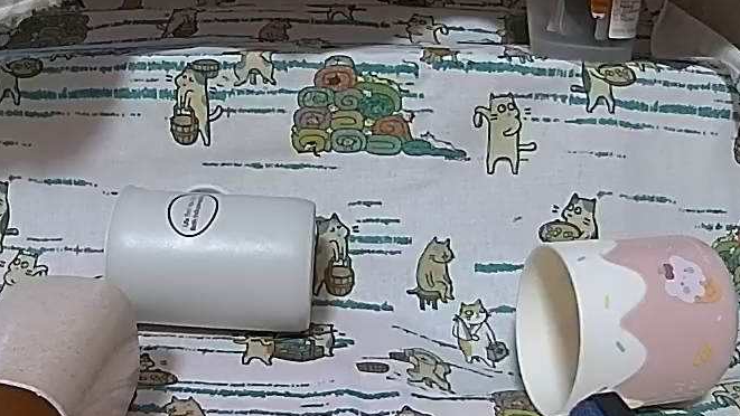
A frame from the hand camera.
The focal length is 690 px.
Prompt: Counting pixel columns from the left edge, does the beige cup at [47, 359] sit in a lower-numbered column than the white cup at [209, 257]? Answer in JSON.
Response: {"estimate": "yes"}

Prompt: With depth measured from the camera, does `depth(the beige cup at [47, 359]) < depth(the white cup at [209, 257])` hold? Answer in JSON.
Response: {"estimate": "yes"}

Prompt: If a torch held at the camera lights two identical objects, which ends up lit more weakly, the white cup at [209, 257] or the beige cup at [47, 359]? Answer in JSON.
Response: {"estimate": "the white cup"}

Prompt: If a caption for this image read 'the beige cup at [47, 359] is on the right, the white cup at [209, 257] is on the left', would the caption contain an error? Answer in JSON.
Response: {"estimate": "yes"}

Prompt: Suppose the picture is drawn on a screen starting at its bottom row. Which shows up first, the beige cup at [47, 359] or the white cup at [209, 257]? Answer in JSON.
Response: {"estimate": "the beige cup"}

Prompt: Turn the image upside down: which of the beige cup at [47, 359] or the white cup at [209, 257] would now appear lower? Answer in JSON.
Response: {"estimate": "the white cup"}

